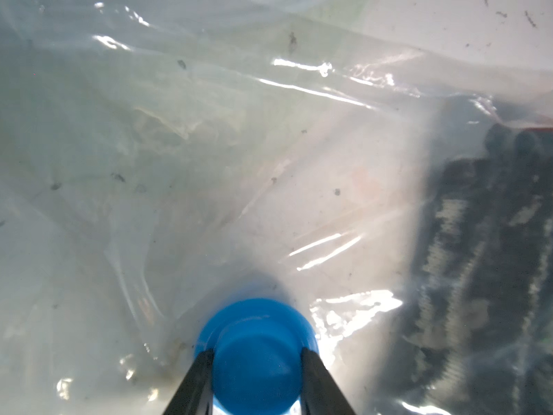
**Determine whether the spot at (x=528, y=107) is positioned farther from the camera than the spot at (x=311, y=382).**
yes

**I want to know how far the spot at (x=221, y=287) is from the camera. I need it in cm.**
It's about 9.6 centimeters away.

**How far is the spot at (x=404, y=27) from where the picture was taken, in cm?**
11.2 centimeters, roughly.

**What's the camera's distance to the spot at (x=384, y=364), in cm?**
I'd say 12.0 centimeters.

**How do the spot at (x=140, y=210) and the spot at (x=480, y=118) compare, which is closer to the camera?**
The spot at (x=140, y=210) is nearer the lens.

